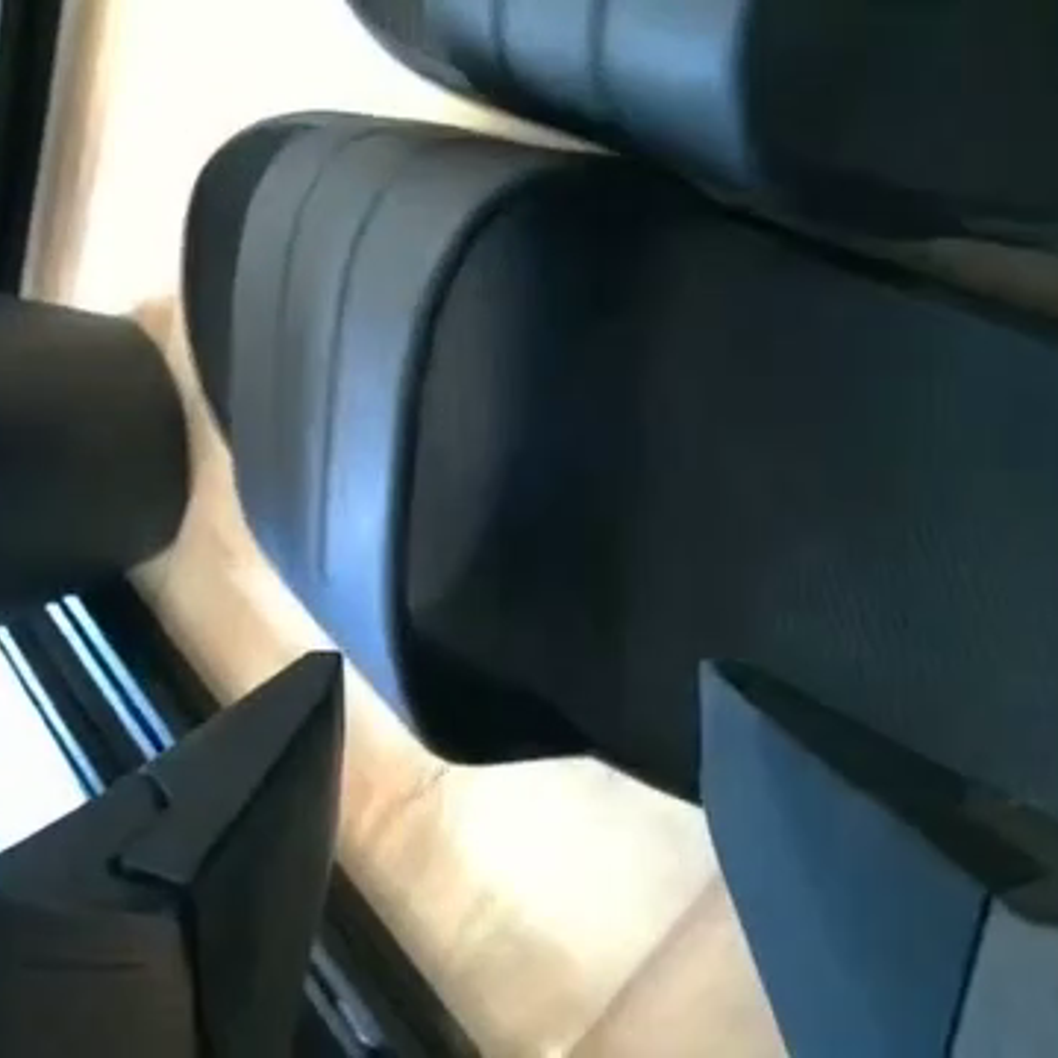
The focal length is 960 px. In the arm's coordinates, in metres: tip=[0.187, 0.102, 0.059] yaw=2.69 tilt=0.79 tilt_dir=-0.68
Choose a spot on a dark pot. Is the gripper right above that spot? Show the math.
Dark pot: pixel (4, 415)
Going straight down, the gripper lands at: (782, 602)
Offset right in the image ≈ -0.161 m
Offset up in the image ≈ 0.027 m
Image right, in the arm's axes = (cos(yaw), sin(yaw)) = (cos(2.69), sin(2.69)) = (-0.900, 0.436)
Image up, in the arm's axes = (-sin(yaw), cos(yaw)) = (-0.436, -0.900)
Move = offset right × image right + offset up × image up = -0.161 × (-0.900, 0.436) + 0.027 × (-0.436, -0.900) = (0.133, -0.094) m
Goal = tip + move = (0.187, 0.102) + (0.133, -0.094) = (0.320, 0.008) m
Distance to move = √(0.133² + (-0.094)²) = 0.163 m
Lined up (within 0.02 m)? 0.163 ≥ 0.02, so no
